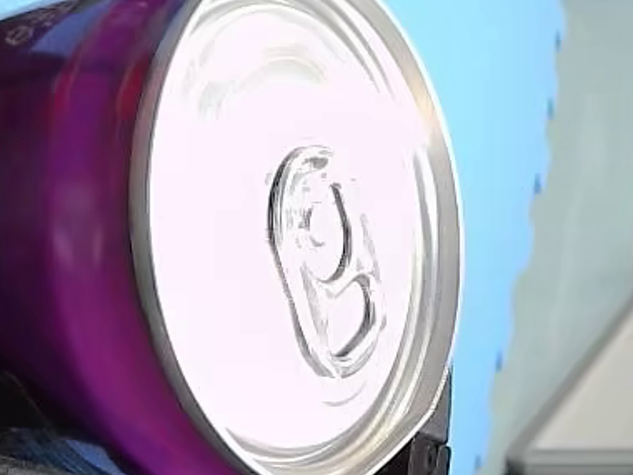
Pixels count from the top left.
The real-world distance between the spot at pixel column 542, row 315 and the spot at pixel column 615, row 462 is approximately 0.20 m.
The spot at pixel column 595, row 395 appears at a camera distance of 1.29 m.
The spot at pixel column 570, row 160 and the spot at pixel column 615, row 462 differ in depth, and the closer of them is the spot at pixel column 615, row 462.
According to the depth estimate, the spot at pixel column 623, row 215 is 1.48 m from the camera.
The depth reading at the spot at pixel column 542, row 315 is 1.29 m.
